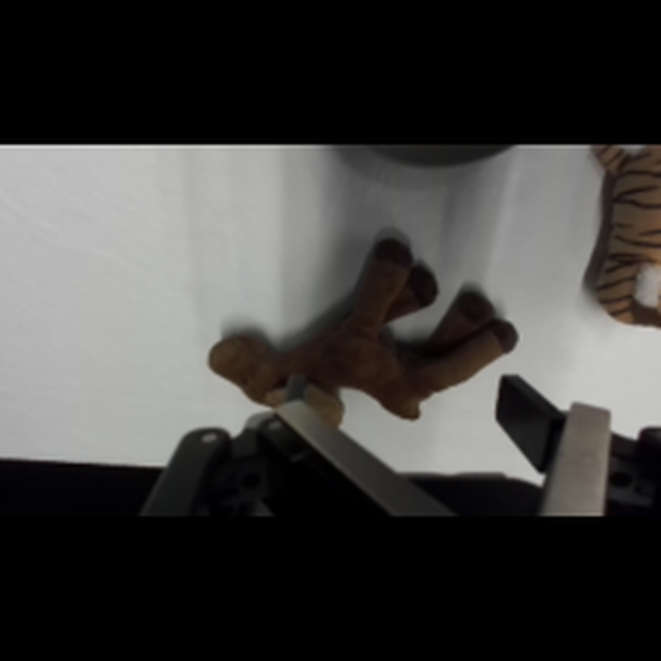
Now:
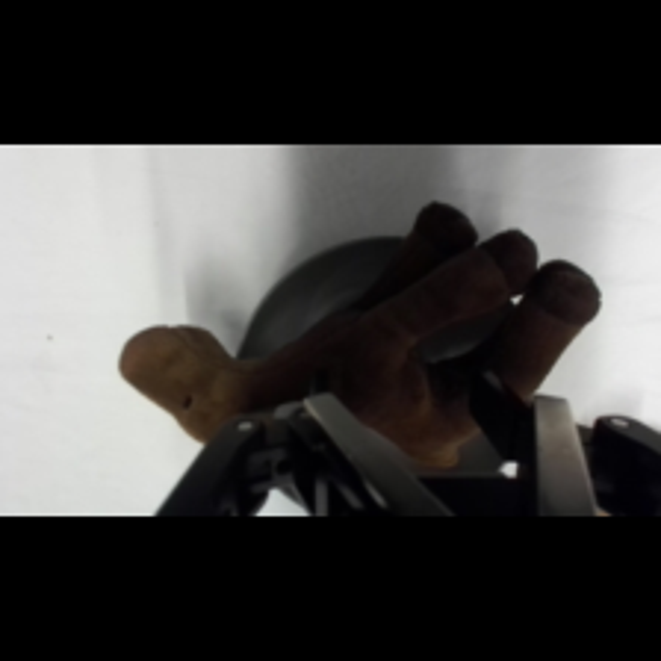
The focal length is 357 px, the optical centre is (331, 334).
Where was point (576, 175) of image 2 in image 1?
out of view
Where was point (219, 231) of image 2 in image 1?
out of view
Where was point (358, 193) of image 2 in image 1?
out of view
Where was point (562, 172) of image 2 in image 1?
out of view
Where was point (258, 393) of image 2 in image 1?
moved
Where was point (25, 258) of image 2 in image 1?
out of view
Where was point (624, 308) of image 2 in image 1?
out of view
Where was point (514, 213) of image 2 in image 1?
out of view
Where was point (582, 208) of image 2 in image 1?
out of view
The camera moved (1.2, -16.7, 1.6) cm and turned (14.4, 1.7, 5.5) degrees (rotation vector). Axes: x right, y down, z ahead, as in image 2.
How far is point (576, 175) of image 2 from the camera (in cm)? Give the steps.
In image 1: out of view, so can't triangulate
Depth ≈ 24.9 cm
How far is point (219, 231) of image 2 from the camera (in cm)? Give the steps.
In image 1: out of view, so can't triangulate
Depth ≈ 24.9 cm
